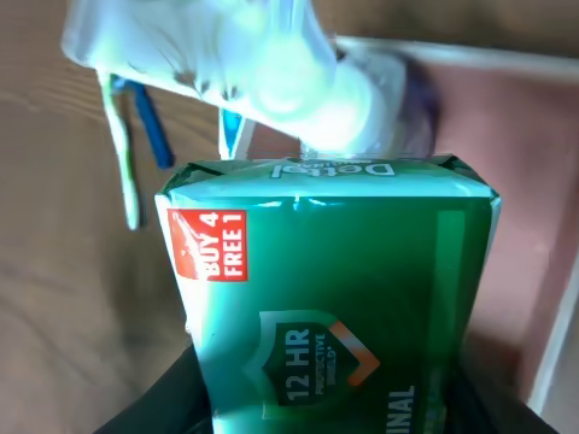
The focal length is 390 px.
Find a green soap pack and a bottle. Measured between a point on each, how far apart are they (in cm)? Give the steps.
Green soap pack: pixel (337, 289), depth: about 6.4 cm
Bottle: pixel (325, 104), depth: about 16.8 cm
Gap in the image plane: about 6.0 cm
Depth gap = 16.8 - 6.4 = 10.4 cm
Straight-line distance = sqrt(gap in the image plane^2 + depth gap^2) = sqrt(6.0^2 + 10.4^2) = 12.0 cm
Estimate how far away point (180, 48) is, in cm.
13.8
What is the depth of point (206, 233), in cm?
6.0
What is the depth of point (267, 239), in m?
0.061
